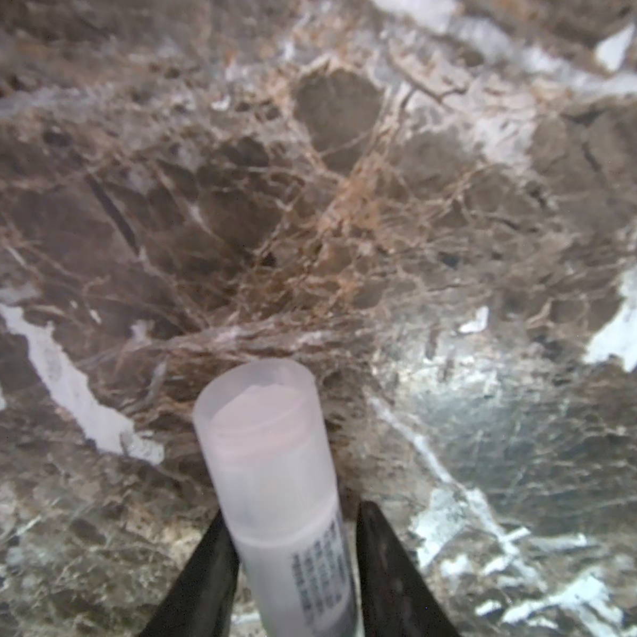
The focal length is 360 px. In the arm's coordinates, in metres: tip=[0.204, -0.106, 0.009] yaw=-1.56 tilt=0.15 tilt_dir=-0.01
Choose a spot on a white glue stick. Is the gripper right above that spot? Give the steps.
White glue stick: at (301, 595)
Where the gripper would land: (294, 523)
Offset right in the image ~ 0.001 m
Offset up in the image ~ 0.003 m
Image right, in the arm's axes = (cos(yaw), sin(yaw)) = (cos(-1.56), sin(-1.56)) = (0.011, -1.000)
Image up, in the arm's axes = (-sin(yaw), cos(yaw)) = (1.000, 0.011)
Move = offset right * image right + offset up * image up = 0.001 * (0.011, -1.000) + 0.003 * (1.000, 0.011) = (0.003, -0.001) m
New position = tip + move = (0.204, -0.106) + (0.003, -0.001) = (0.207, -0.107) m
Length of the move = sqrt(0.003**2 + (-0.001)**2) = 0.003 m
Lined up (within 0.02 m)? 0.003 < 0.02, so yes
